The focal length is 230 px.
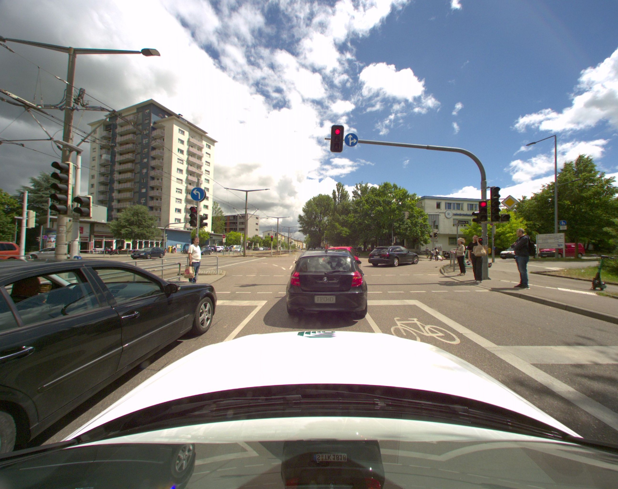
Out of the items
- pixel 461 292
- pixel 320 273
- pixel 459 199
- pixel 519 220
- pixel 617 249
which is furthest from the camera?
pixel 459 199

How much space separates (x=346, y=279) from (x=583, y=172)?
2714 cm

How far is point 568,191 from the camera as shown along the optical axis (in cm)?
1888

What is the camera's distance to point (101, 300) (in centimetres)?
234

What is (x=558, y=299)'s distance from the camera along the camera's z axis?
5581 millimetres

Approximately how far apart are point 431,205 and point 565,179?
2328 cm

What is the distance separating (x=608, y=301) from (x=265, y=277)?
10879 millimetres

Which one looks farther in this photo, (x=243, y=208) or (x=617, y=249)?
(x=243, y=208)

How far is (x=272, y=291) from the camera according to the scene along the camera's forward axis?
7.56 meters

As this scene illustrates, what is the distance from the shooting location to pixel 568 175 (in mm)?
18600

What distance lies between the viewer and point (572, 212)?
1878 centimetres

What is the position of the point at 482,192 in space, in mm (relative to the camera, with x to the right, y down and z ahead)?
(6867, -2037, 9391)

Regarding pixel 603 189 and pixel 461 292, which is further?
pixel 603 189

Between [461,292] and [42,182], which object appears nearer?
[461,292]

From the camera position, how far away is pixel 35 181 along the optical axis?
5325 centimetres

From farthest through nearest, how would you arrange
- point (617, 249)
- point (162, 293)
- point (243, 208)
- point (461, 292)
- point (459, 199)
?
point (459, 199) → point (243, 208) → point (617, 249) → point (461, 292) → point (162, 293)

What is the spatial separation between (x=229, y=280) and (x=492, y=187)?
37.4 feet

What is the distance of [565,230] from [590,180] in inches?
168

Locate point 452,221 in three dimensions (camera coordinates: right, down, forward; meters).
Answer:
(25.54, -3.84, 42.44)

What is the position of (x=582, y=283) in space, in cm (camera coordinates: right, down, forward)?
(1189, 177, 1023)

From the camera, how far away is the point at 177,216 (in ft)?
209

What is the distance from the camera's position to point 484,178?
9328 mm

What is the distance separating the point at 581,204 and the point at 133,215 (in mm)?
61719
